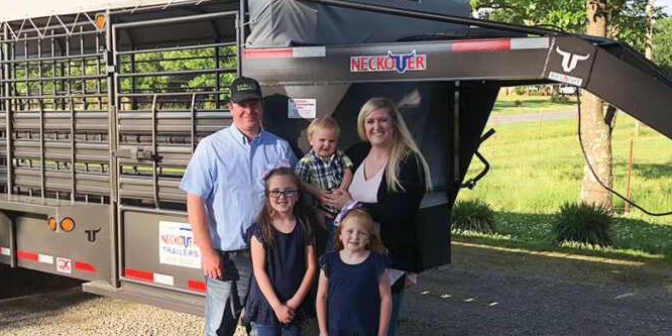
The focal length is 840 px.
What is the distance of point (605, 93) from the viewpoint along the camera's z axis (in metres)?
4.49

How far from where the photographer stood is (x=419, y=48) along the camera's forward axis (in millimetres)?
4832

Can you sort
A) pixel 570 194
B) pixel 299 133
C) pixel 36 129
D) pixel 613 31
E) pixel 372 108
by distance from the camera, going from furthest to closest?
pixel 570 194
pixel 613 31
pixel 36 129
pixel 299 133
pixel 372 108

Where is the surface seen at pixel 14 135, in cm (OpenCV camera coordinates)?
(-287, -29, 736)

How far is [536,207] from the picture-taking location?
15597 mm

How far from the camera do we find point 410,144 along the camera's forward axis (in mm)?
4479

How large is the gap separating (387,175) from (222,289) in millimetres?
1133

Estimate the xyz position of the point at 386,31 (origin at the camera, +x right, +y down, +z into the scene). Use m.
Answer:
(0.37, -0.99, 6.14)

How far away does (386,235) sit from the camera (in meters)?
4.48

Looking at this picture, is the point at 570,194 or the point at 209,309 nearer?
the point at 209,309

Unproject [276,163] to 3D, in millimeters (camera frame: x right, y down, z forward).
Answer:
(-328, -22, 4634)

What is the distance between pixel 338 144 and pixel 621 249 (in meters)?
7.00

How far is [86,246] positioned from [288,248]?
95.8 inches

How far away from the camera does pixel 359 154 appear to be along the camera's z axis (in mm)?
4757

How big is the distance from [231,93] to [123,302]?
11.8 ft

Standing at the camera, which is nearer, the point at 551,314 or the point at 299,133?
the point at 299,133

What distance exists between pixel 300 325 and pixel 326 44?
197 cm

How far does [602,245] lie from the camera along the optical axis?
11503 millimetres

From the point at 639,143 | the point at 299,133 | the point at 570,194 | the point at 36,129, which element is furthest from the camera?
the point at 639,143

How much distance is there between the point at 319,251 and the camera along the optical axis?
16.4 ft

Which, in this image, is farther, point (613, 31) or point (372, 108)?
point (613, 31)

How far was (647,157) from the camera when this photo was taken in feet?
87.8

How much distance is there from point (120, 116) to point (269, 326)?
87.5 inches
